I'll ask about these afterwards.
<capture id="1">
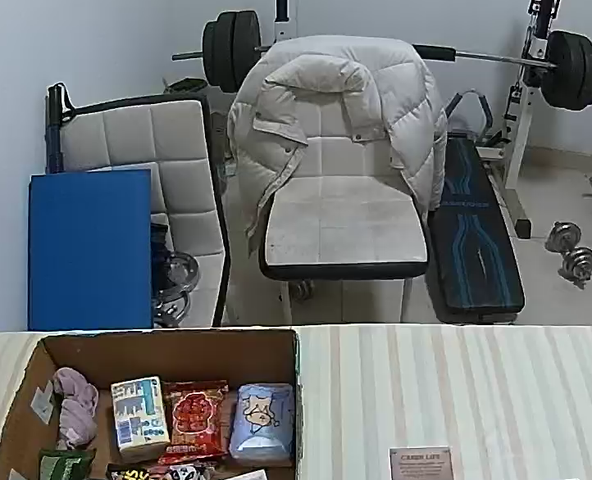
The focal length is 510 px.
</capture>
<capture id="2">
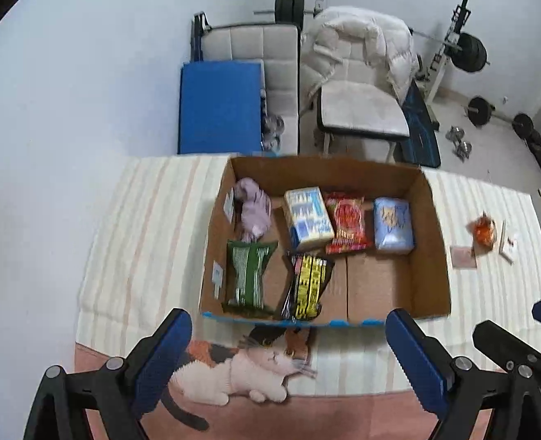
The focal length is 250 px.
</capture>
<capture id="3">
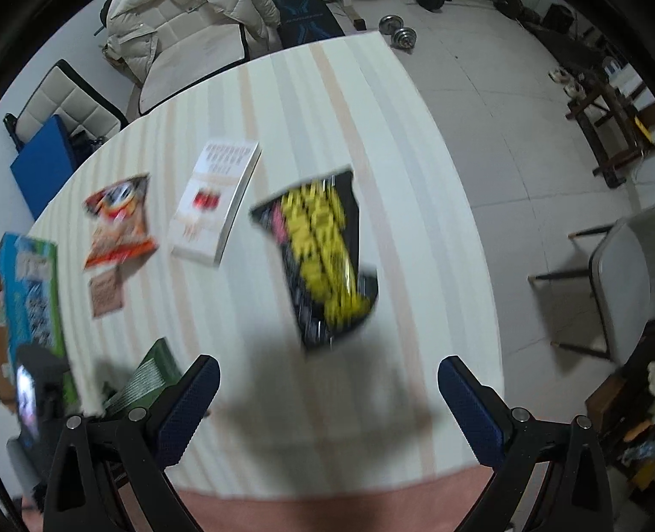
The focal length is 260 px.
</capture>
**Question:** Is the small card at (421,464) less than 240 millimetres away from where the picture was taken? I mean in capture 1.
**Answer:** no

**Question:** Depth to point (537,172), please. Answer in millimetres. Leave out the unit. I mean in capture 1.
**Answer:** 2293

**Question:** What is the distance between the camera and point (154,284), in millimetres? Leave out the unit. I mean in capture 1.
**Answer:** 1167

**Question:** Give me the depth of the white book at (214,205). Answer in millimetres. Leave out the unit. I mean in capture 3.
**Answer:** 198

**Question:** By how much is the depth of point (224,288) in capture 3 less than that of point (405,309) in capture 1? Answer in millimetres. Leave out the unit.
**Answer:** 1206

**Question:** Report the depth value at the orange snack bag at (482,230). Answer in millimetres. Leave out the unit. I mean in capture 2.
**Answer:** 388

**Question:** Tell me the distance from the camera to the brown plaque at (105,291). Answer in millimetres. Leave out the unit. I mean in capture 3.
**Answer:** 218

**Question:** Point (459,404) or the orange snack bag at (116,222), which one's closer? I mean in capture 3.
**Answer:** point (459,404)

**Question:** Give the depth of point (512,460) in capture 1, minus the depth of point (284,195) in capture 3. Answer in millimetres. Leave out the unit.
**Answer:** 333

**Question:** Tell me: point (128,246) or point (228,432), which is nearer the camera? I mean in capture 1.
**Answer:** point (228,432)

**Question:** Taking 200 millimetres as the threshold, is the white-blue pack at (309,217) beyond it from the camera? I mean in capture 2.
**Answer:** yes

